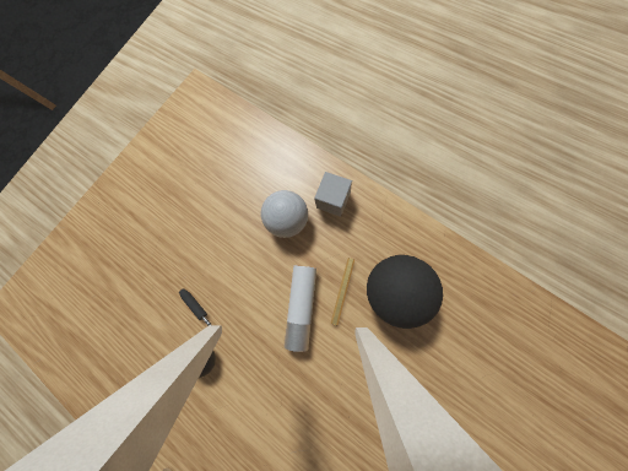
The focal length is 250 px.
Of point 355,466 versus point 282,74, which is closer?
point 355,466

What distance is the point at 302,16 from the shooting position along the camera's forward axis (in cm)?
29.4

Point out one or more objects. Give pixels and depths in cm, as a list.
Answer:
- battery (299, 309): 21.0 cm
- plug (194, 306): 23.2 cm
- block (333, 194): 21.7 cm
- ball (405, 291): 17.2 cm

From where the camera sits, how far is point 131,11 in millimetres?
1580

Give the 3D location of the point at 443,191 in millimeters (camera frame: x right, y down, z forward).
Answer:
(124, -42, 240)

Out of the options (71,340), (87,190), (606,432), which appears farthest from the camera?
(87,190)

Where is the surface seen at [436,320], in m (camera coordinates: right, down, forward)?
(0.107, 0.074, 0.218)

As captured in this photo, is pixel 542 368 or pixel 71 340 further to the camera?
pixel 71 340

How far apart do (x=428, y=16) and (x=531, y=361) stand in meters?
0.359

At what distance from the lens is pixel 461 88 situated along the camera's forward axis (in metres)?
0.258

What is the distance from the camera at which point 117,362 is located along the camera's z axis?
237 millimetres

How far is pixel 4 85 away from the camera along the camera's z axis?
1560mm

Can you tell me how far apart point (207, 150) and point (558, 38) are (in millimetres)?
385

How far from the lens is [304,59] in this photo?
0.927 ft

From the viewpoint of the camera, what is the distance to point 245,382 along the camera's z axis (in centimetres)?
22.3

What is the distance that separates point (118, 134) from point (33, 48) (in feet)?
7.573

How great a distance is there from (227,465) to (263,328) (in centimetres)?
11.4

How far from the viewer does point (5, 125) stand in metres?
1.498
